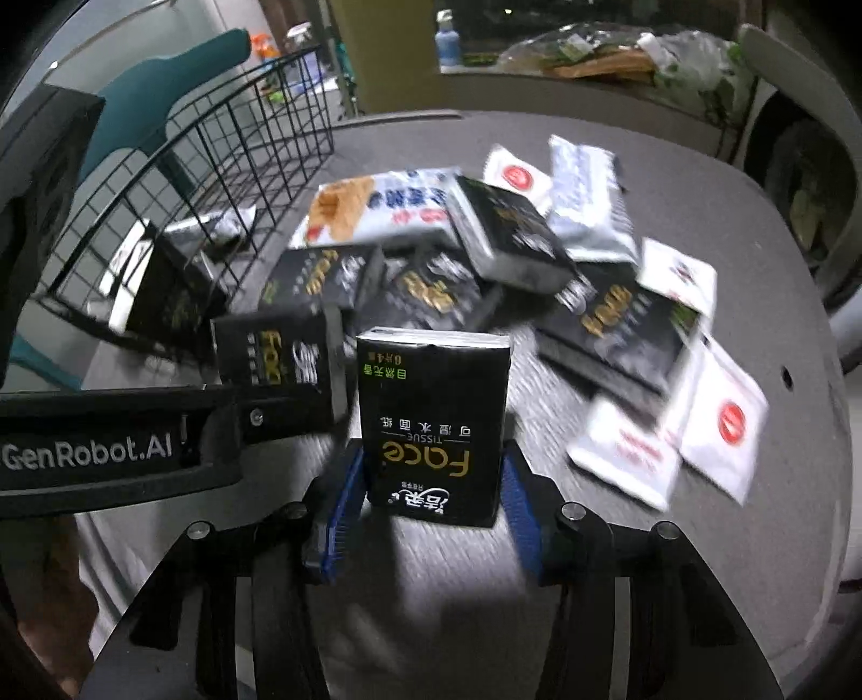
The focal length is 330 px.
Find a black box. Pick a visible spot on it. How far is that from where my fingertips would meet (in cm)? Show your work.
Where the fingertips would meet: at (432, 456), depth ≈ 12.9 cm
Black box: at (432, 392), depth ≈ 10.6 cm
Forward = object depth - fingertip depth = 10.6 - 12.9 = -2.3 cm
Right of the fingertips ≈ 0.0 cm
Down from the fingertips ≈ -2.8 cm
Straight-line distance = √(forward² + right² + down²) = √((-2.3)² + 0.0² + (-2.8)²) = 3.6 cm
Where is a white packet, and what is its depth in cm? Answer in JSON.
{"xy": [504, 171], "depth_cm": 18.8}
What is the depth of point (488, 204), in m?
0.143
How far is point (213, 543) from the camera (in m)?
0.062
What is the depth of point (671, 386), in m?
0.100
